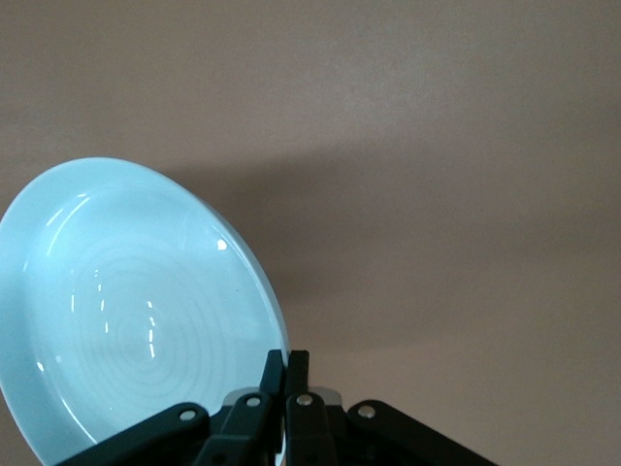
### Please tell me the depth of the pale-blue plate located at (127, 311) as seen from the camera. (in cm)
It's about 17.7 centimeters away.

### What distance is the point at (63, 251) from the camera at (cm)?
It's 17.7 centimeters away.

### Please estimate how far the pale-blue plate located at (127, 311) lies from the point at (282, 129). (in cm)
~18.4 centimeters

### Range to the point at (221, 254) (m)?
Around 0.159 meters.

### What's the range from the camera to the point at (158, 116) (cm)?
29.5 centimeters.

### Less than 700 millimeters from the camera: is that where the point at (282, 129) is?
yes

